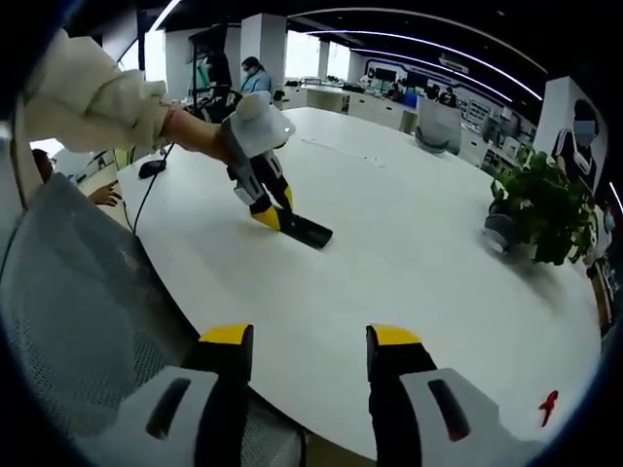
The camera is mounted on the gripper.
Is it the surface at (376,262) or the surface at (170,359) that's closer to the camera?
=> surface at (170,359)
More than 100cm between the camera and the surface at (282,90)?
=> yes
How far is the surface at (317,124) from where the picture was taken? (in cm)
=> 83.6
How far away does the surface at (260,143) sit from the point where this was shot? (in cm)
=> 21.6
Is the surface at (297,396) further away from the camera than the surface at (382,79)?
=> no
The surface at (170,359) and the surface at (382,79): distance? (in cm)
=> 615.1
Measure the surface at (376,262) to the surface at (260,143), straight line. (in cm)
=> 23.0
